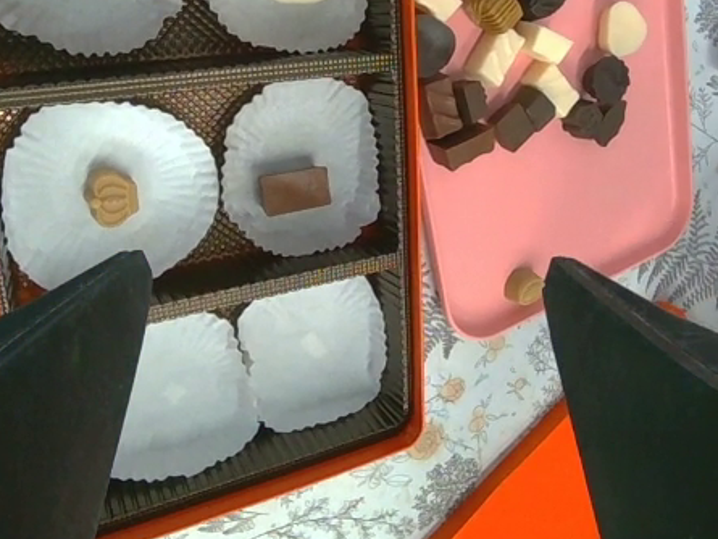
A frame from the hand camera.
If the pink tray at (576, 200) were shoved to the left across the picture, would it head toward the edge or the middle? Answer: the middle
Which half of the photo should I crop off to remove the part of the pink tray at (576, 200), left or right? Answer: right
Relative to the dark brown insert at (197, 71), does the gripper go away from or toward it when sliding slightly left in the camera's view? Answer: toward
